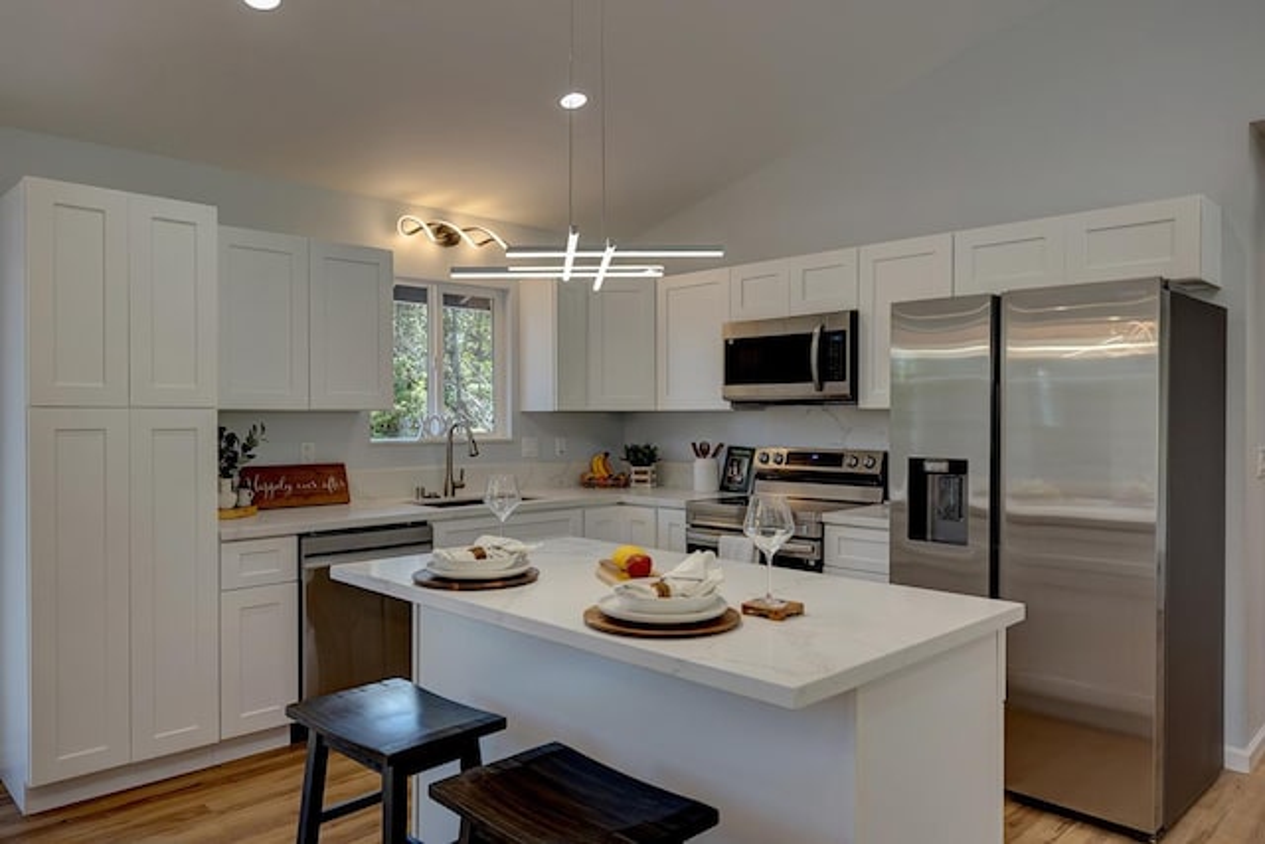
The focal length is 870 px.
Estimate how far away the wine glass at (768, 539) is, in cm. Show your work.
Opposite edges: (768, 493), (768, 608)
Physical size ≈ 24.7 cm
Size in the image = 608 − 493 = 115 px
Depth = focal length × physical size / size in the image = 870 × 24.7 / 115 = 186.9 cm
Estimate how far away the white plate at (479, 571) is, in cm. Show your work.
Opposite edges: (424, 569), (533, 568)
Physical size ≈ 27.5 cm
Size in the image = √((533 − 424)² + (569 − 568)²) = 109 px
Depth = focal length × physical size / size in the image = 870 × 27.5 / 109 = 219.5 cm
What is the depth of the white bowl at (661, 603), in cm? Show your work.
Opposite edges: (613, 597), (721, 600)
Physical size ≈ 21.9 cm
Size in the image = √((721 − 613)² + (600 − 597)²) = 108 px
Depth = focal length × physical size / size in the image = 870 × 21.9 / 108 = 176.4 cm
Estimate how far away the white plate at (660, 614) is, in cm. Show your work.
Opposite edges: (595, 608), (729, 607)
Physical size ≈ 26.9 cm
Size in the image = √((729 − 595)² + (608 − 607)²) = 134 px
Depth = focal length × physical size / size in the image = 870 × 26.9 / 134 = 174.6 cm
